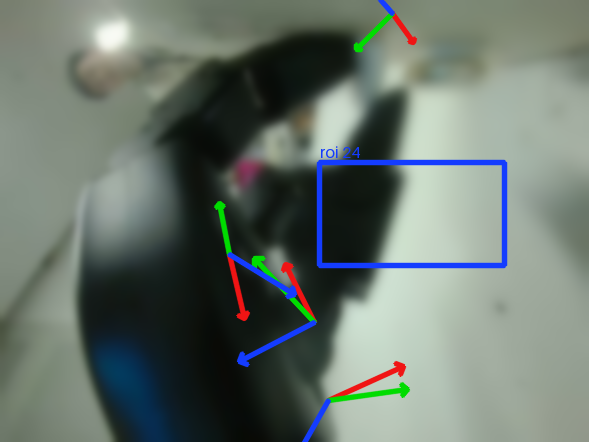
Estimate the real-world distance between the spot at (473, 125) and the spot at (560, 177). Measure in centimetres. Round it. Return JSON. {"estimate_cm": 6}
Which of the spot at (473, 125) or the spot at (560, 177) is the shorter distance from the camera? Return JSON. {"estimate": "spot at (560, 177)"}
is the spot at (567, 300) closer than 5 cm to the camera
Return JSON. {"estimate": false}
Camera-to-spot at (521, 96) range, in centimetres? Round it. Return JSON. {"estimate_cm": 12}
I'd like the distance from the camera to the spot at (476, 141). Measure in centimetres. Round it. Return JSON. {"estimate_cm": 15}
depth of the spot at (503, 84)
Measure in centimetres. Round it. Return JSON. {"estimate_cm": 13}
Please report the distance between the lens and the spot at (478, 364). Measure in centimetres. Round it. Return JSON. {"estimate_cm": 15}
